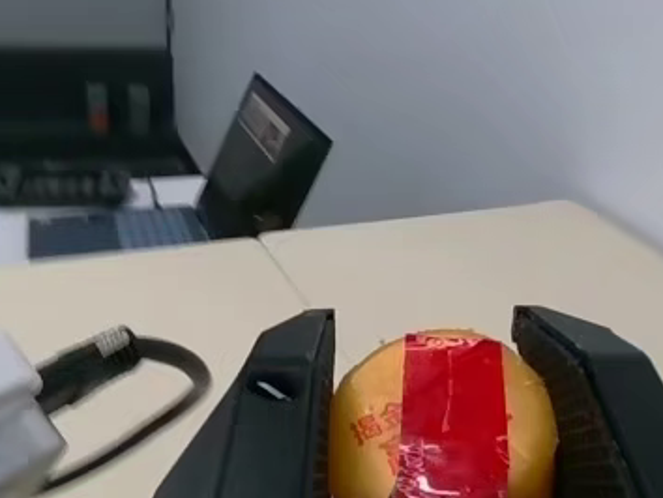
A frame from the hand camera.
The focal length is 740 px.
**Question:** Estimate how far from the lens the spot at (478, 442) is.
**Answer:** Roughly 3.0 in from the viewpoint.

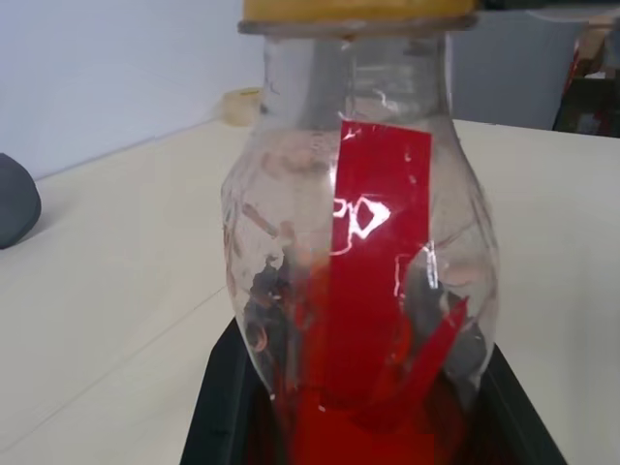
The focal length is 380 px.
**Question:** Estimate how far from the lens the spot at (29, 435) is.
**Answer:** Roughly 8.8 in from the viewpoint.

